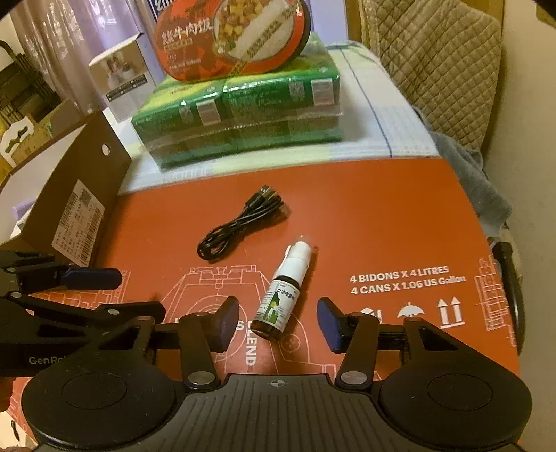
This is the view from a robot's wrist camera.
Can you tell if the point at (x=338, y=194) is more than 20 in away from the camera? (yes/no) no
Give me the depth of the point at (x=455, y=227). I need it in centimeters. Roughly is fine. approx. 22 cm
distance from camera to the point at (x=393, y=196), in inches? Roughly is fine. approx. 10 in
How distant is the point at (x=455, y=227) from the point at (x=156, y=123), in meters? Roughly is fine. approx. 0.36 m
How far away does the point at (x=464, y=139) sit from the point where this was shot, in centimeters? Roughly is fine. approx. 60 cm
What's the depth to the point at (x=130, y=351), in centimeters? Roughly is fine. approx. 6 cm
